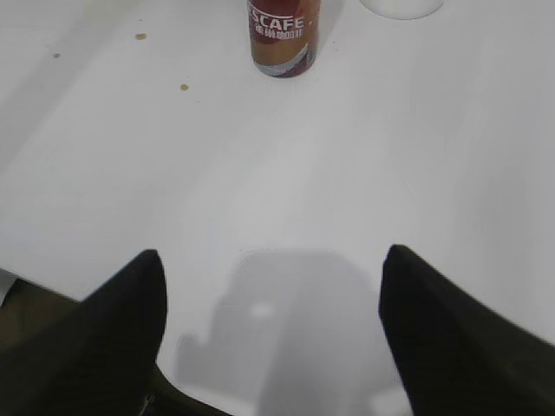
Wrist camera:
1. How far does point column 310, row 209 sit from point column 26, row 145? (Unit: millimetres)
I'd say 241 mm.
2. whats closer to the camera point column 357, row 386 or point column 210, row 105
Looks like point column 357, row 386.
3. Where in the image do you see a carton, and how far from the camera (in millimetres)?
I don't see any carton in this image.
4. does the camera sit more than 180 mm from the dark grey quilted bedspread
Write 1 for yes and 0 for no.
I can't find the dark grey quilted bedspread in this picture.
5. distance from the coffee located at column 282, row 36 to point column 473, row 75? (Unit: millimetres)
~191 mm
